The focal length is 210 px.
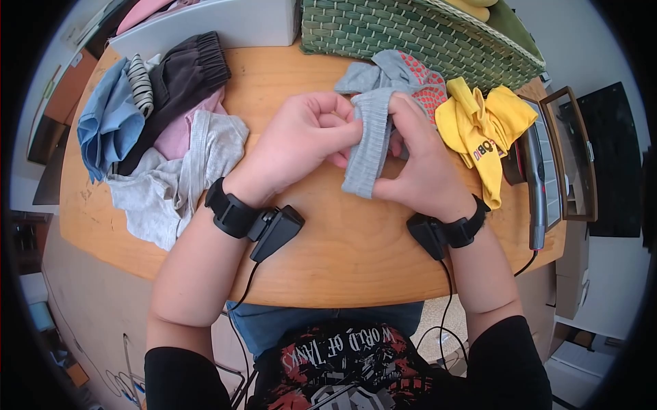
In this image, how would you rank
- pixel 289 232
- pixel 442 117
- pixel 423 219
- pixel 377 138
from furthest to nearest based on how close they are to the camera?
pixel 442 117 > pixel 423 219 > pixel 289 232 > pixel 377 138

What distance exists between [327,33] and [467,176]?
30.1cm

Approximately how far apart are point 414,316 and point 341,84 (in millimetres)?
515

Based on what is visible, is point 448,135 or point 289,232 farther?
point 448,135

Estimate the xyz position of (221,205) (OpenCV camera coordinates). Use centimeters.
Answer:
(-10.3, 0.5, 17.2)

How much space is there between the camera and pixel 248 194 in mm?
177

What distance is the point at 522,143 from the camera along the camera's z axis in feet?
0.828

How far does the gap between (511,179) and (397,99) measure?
1.088ft

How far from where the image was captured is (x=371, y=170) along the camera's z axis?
19.9 centimetres

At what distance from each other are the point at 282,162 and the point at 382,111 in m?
0.100

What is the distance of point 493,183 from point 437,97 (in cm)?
15.8

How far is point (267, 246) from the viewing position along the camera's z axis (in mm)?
209

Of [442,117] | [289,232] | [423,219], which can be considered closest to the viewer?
[289,232]

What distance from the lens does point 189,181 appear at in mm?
211

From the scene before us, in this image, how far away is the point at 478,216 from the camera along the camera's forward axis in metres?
0.202

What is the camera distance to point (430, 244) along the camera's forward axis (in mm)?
248

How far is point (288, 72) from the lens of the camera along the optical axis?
10.57 inches

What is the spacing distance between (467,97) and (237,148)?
0.322 m

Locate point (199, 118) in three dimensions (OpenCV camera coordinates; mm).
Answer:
(-155, -93, 192)

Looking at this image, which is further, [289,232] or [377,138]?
[289,232]

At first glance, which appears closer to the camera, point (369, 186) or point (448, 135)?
point (369, 186)

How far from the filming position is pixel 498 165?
250 mm

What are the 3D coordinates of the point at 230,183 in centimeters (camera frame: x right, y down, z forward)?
(-9.5, -1.5, 17.6)
